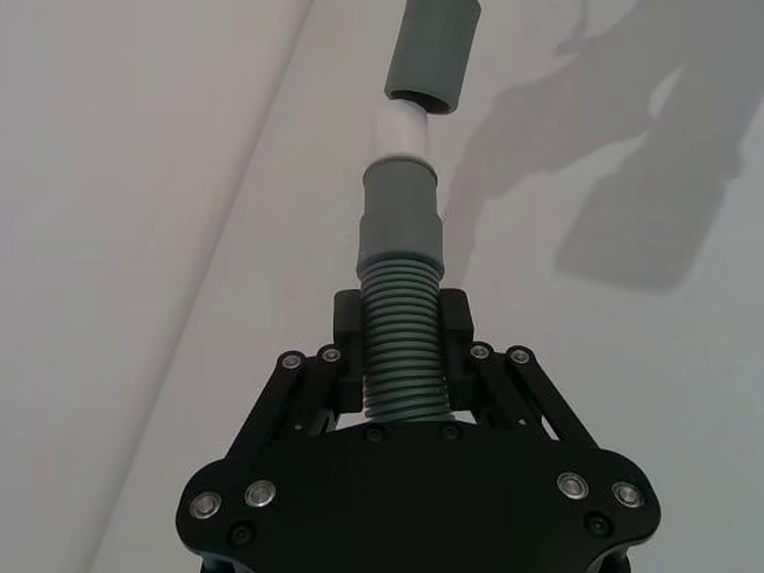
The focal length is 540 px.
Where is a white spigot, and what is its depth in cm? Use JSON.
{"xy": [403, 133], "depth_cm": 17.1}
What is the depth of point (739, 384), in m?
0.189
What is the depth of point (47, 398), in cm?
38.4
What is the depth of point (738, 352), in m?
0.195
